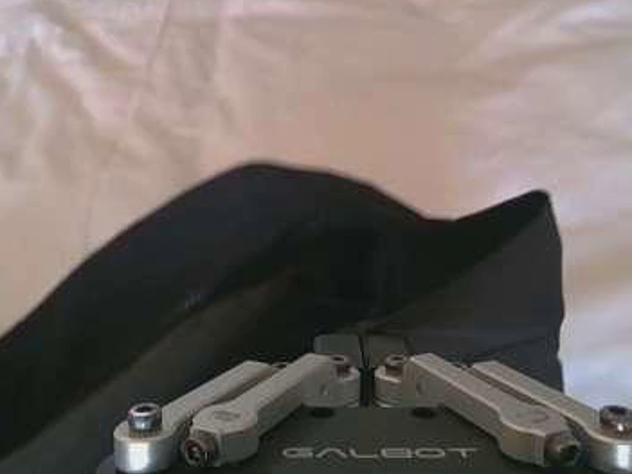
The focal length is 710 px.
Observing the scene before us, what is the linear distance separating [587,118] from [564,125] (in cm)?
2.1

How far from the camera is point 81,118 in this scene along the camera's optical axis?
75.6 cm

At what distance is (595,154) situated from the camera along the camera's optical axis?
0.540m

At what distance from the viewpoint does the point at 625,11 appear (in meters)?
0.711

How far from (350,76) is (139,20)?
1.386 ft

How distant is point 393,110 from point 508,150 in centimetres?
13.0

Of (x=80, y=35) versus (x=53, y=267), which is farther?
(x=80, y=35)

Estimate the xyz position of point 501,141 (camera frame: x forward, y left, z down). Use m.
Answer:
(0.580, -0.154, -0.080)

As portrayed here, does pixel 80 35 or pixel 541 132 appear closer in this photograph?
pixel 541 132

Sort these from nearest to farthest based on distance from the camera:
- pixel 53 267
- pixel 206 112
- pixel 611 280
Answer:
pixel 611 280 → pixel 53 267 → pixel 206 112

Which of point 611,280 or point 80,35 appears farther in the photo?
point 80,35

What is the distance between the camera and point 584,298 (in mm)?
434

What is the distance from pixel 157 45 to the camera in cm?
89.8

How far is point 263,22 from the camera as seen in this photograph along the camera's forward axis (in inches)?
35.55

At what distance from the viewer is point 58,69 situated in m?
0.902

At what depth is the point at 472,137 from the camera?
1.939ft

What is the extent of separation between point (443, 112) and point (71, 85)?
1.532ft

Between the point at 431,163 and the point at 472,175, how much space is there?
40 millimetres

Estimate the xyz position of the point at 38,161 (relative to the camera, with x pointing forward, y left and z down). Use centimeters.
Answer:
(68.6, 27.1, -7.4)

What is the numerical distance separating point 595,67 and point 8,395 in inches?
21.60

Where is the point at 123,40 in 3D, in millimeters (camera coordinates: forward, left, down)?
(943, 262, -267)

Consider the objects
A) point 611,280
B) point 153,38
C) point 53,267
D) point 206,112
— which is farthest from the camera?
point 153,38

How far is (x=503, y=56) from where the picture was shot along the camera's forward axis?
0.695 m
